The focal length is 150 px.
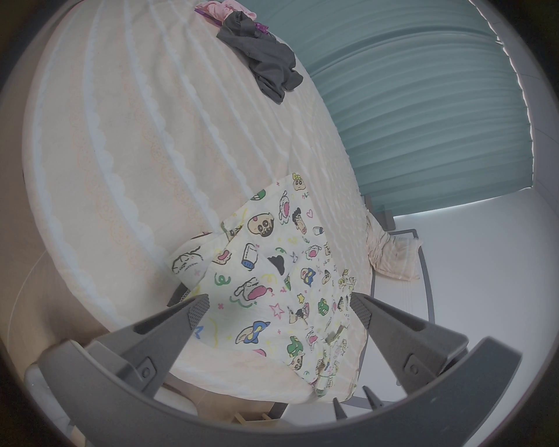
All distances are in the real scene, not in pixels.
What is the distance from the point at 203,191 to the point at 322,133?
2.236 feet

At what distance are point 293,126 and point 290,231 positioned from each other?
0.32 metres

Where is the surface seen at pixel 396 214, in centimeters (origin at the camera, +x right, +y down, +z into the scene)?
(141.0, -10.9, 151.9)

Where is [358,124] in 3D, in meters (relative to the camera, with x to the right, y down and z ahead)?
(0.743, -0.916, 1.143)

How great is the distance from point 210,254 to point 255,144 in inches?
8.56

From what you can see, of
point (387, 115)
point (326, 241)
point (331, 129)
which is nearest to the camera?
point (326, 241)

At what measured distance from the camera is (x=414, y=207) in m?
1.36

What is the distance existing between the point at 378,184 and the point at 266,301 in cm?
173.9

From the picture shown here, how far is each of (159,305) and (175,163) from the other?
157mm

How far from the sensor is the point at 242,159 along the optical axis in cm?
23.5

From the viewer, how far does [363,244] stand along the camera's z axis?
0.89 metres

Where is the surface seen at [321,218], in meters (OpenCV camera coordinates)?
(0.124, -0.015, 0.431)

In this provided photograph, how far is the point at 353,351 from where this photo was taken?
57.0 cm

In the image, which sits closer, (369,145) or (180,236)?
(180,236)

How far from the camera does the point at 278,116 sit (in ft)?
1.17

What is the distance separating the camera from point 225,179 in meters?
0.20

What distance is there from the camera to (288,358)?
22.2 centimetres

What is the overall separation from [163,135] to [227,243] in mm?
157

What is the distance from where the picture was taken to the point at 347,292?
1.703 feet

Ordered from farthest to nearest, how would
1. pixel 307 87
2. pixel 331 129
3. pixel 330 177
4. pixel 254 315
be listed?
pixel 331 129 → pixel 307 87 → pixel 330 177 → pixel 254 315

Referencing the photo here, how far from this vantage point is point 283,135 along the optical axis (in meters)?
0.35

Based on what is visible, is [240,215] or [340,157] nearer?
[240,215]

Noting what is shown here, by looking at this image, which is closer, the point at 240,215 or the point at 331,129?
the point at 240,215
